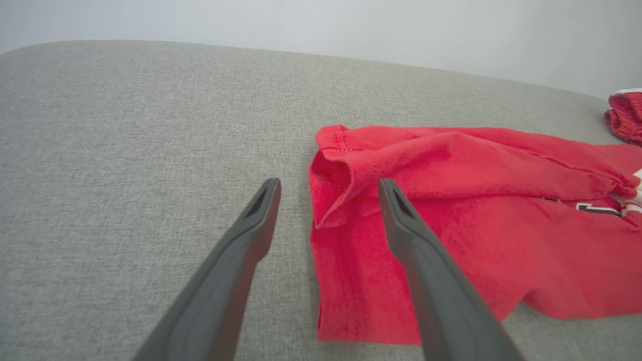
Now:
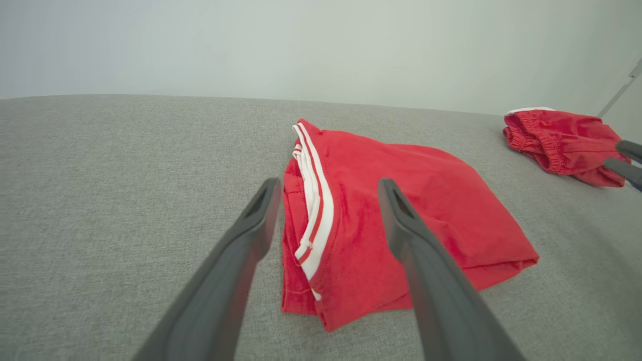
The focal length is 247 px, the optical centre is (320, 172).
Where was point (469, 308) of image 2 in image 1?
on the gripper
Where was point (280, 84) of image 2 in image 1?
[337, 41]
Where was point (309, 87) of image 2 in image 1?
[369, 46]
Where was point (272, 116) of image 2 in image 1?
[346, 75]
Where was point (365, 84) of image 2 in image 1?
[433, 46]
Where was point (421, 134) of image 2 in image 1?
[517, 110]
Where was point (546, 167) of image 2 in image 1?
out of view
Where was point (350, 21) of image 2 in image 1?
out of view
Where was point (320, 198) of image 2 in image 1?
moved
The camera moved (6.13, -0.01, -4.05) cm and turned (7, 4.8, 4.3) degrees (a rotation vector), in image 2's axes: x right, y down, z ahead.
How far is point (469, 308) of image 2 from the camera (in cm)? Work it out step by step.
Same point in image 1: it moves with the camera, so can't triangulate
Estimated depth ~ 5.8 cm
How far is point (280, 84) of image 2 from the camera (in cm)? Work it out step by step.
Same point in image 1: (337, 41)
Lens distortion: small
With the camera's turn undone = (337, 41) rotated by (-7, -4.8, -4.3) degrees = (308, 77)
Disparity in x = 308 - 280 = 28 px
Pixels from centre = 308 - 320 = -12 px
Depth = (focal length * move right - pixels from centre * move ahead) / disparity = (247 * 6.13 - (-12) * (-4.05)) / 28 = (1514.11 - 48.6) / 28 = 1465.51 / 28 = 52.3 cm
